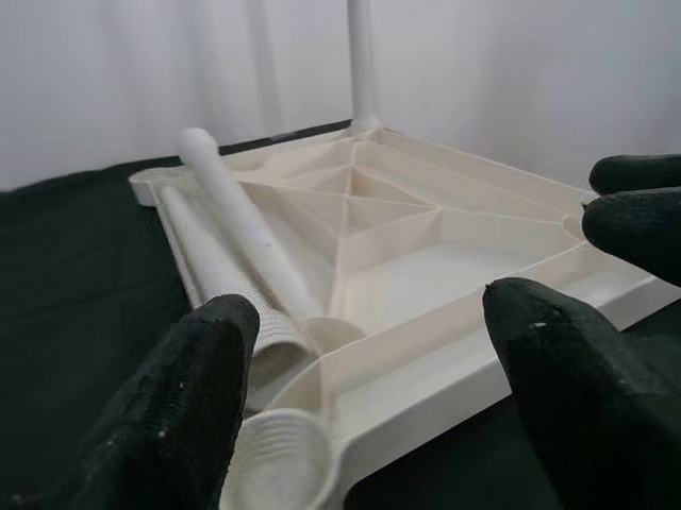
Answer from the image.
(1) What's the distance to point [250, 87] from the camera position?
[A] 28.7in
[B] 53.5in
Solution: [A] 28.7in
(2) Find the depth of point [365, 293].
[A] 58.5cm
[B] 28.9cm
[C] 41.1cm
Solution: [B] 28.9cm
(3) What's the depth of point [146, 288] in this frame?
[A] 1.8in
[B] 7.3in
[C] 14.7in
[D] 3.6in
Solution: [C] 14.7in
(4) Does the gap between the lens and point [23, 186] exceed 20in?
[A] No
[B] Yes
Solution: [B] Yes
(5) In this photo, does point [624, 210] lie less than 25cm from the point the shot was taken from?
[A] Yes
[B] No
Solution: [A] Yes
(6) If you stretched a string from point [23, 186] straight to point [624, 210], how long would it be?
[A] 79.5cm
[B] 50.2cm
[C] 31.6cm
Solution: [A] 79.5cm
